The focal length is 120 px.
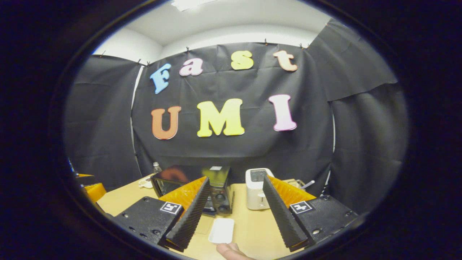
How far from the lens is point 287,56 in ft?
2.410

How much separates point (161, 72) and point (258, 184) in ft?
4.098

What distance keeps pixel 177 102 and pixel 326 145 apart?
50.85 inches

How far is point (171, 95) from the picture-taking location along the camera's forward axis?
0.843 meters

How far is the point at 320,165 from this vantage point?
2.345 feet

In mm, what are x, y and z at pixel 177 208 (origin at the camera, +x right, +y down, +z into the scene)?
(-39, 62, 59)

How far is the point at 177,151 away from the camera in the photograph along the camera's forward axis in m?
0.828

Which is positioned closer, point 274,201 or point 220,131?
point 274,201

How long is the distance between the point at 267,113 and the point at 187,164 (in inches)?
29.40

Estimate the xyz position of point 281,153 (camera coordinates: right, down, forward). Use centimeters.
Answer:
(35.6, 17.3, 77.4)

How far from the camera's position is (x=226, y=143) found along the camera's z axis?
0.829 m

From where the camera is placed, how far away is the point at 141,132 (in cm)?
76.5

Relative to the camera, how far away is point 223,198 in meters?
0.345

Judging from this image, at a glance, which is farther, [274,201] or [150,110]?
[150,110]

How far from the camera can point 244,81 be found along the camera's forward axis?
816 mm

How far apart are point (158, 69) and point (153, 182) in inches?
43.66
